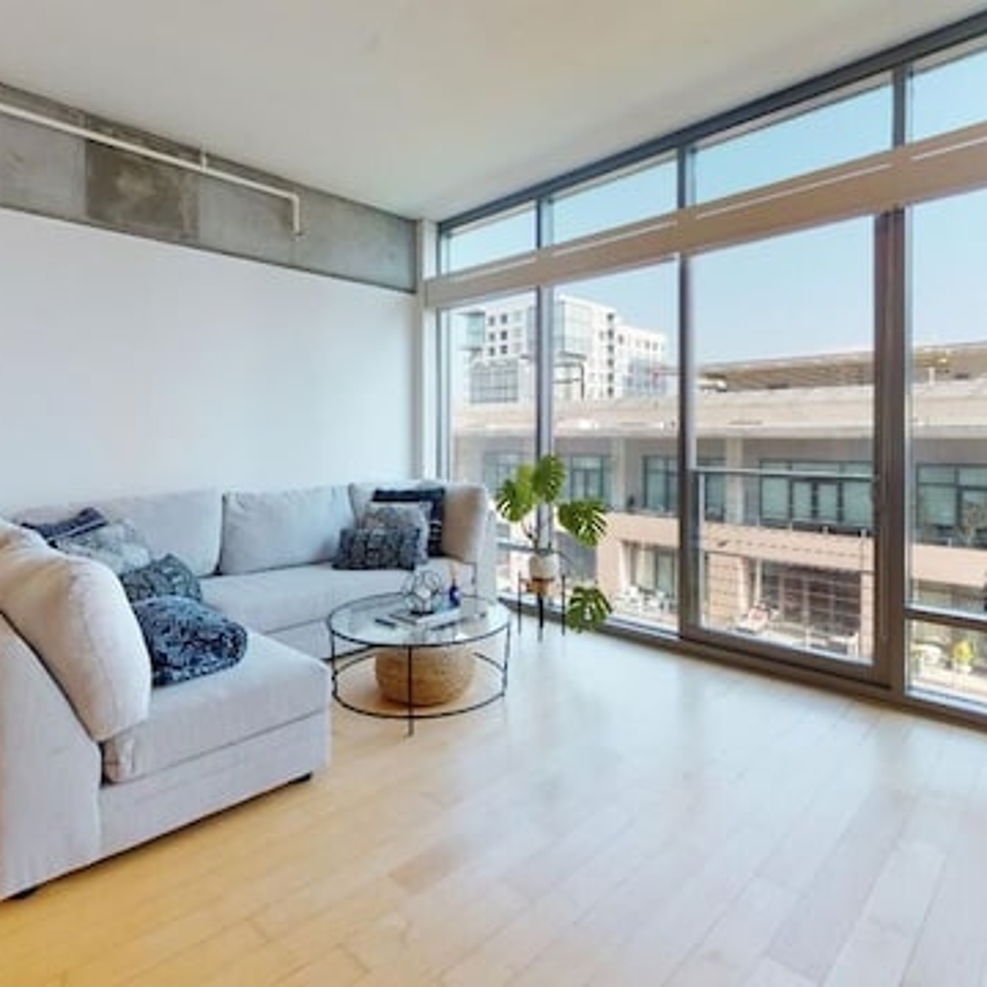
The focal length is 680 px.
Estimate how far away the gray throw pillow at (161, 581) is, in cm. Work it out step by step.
Edges: (120, 580), (198, 578)
Real span ≈ 34.9 cm
Span in the image = √((198 − 120)² + (580 − 578)²) = 78 px
Distance = focal length × real span ÷ span in the image = 680 × 34.9 ÷ 78 = 304.3 cm
